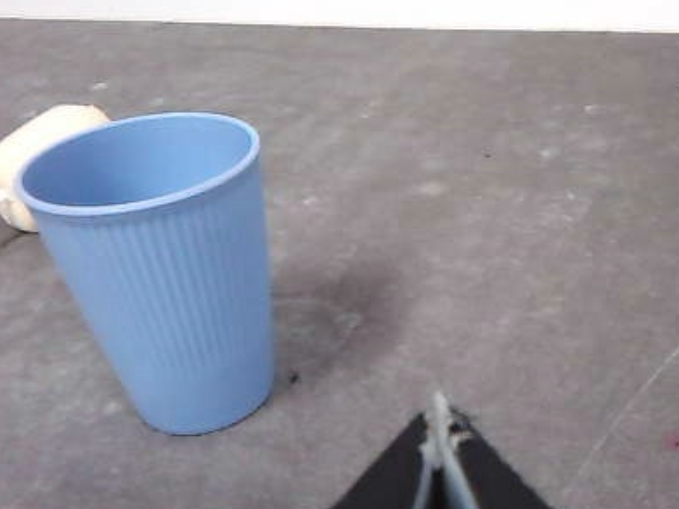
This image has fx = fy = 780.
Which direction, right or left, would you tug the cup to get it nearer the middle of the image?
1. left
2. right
2.
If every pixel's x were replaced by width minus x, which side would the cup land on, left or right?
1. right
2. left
1.
